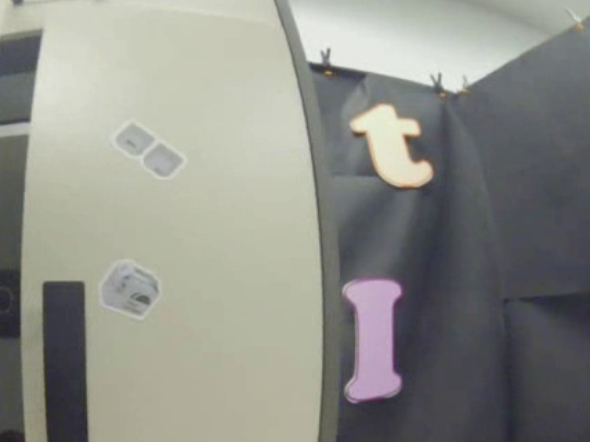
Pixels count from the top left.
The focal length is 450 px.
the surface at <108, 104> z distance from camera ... 368 millimeters.
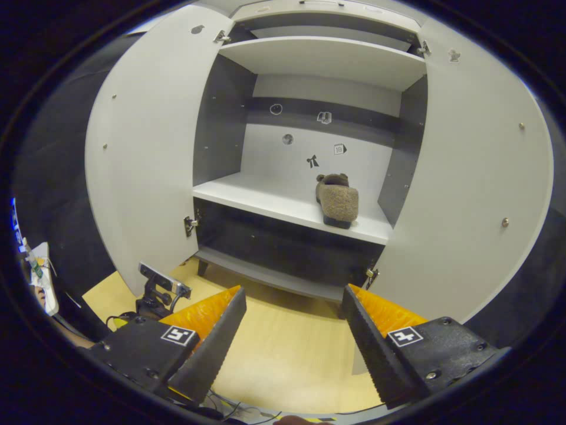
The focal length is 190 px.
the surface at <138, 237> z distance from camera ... 278 millimeters.
